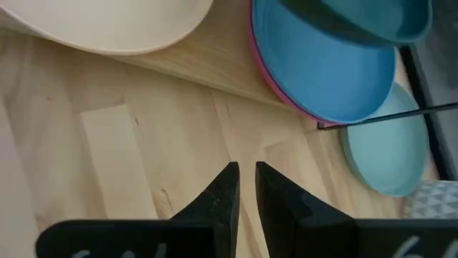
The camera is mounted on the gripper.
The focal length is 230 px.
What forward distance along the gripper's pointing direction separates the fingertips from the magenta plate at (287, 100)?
Close to 121 millimetres.
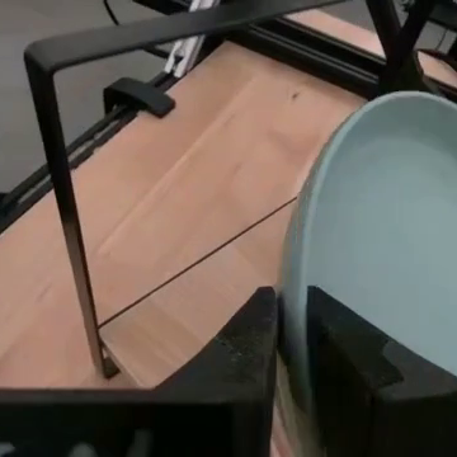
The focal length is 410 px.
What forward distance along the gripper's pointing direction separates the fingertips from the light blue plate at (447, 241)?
Close to 61 millimetres.
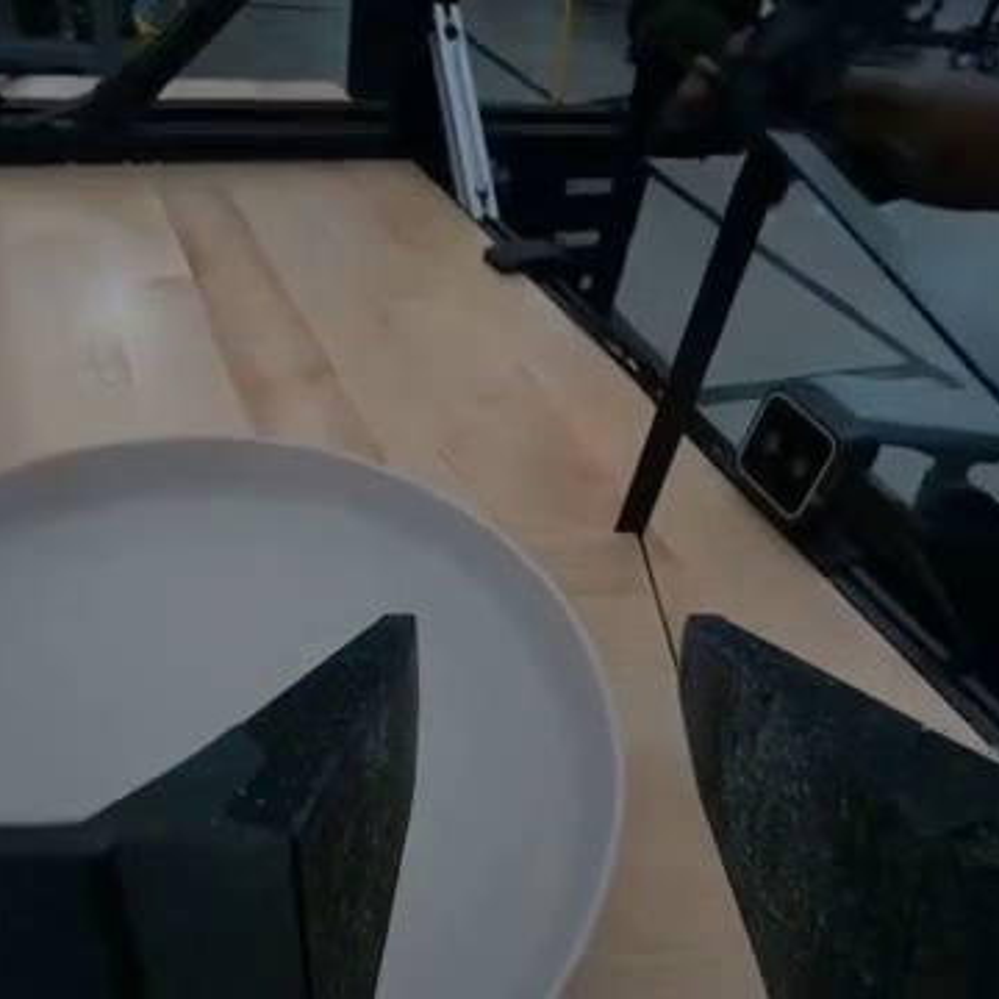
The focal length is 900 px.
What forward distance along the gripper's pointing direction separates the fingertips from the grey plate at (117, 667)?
Close to 130 millimetres.
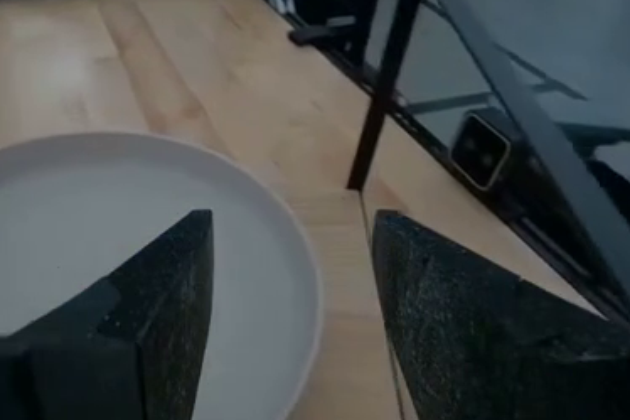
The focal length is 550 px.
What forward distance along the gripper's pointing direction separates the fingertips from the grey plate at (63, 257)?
Close to 130 millimetres.
